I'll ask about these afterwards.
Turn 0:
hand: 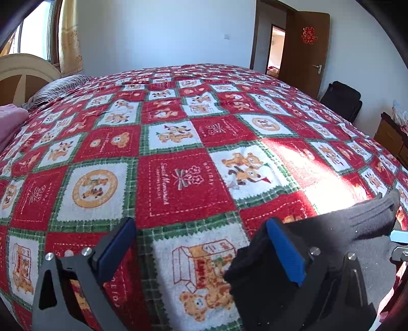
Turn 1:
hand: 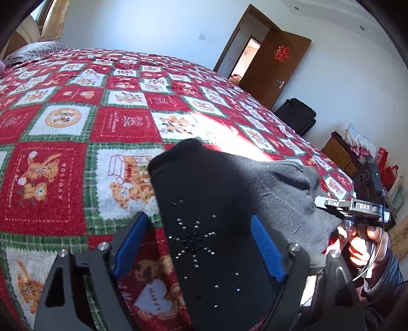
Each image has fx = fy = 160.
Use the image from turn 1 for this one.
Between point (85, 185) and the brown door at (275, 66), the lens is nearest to point (85, 185).
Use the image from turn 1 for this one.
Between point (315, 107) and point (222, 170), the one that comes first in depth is point (222, 170).
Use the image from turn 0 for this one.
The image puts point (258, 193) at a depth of 14.6 cm.
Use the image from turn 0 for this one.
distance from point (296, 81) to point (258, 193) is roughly 288.4 cm
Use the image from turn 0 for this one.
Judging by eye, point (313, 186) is 15.0 cm from the camera.
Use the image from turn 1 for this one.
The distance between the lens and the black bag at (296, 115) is 184.3 cm.
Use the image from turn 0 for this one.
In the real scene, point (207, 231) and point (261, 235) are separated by 4.2 cm, point to point.
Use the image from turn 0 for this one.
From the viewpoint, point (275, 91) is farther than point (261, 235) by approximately 40.2 cm.
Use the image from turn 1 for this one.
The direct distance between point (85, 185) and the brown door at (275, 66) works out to 299.3 cm.
